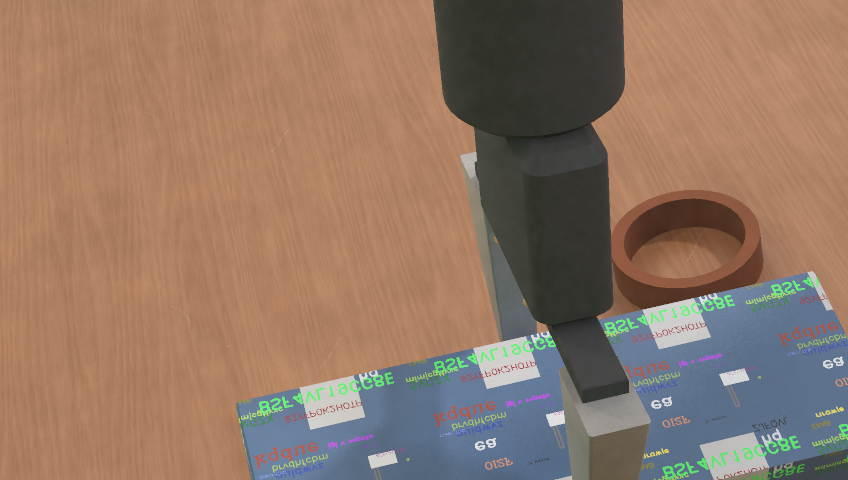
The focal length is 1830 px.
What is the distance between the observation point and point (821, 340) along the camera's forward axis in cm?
62.1

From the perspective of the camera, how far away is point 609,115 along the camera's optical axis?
1.297 meters

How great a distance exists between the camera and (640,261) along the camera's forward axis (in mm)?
1171

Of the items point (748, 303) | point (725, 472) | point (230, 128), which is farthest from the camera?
point (230, 128)

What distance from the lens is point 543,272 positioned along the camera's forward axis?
531 millimetres

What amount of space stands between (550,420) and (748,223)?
0.565 m

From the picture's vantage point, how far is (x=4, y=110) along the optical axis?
4.815ft

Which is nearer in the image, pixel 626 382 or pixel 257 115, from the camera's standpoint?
pixel 626 382

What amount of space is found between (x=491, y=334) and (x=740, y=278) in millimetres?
158

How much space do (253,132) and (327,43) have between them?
11.6cm

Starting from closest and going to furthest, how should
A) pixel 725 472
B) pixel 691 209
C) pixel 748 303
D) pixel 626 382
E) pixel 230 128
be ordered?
pixel 626 382
pixel 725 472
pixel 748 303
pixel 691 209
pixel 230 128

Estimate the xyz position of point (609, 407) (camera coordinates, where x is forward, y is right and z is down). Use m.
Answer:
(0.527, 0.053, 0.048)

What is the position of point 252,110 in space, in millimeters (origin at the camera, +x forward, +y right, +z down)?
(1395, -131, -99)

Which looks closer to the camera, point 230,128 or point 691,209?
point 691,209

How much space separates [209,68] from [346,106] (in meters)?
0.142

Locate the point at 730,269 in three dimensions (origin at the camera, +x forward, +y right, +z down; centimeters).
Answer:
(111.2, 18.7, 1.8)

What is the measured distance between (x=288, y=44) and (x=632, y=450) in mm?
965

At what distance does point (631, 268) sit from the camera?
3.713 ft

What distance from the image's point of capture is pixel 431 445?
1.966 feet

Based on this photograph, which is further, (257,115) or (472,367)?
(257,115)

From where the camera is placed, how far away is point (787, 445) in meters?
0.594

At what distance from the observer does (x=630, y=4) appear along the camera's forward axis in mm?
1398

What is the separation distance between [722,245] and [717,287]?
0.205 ft
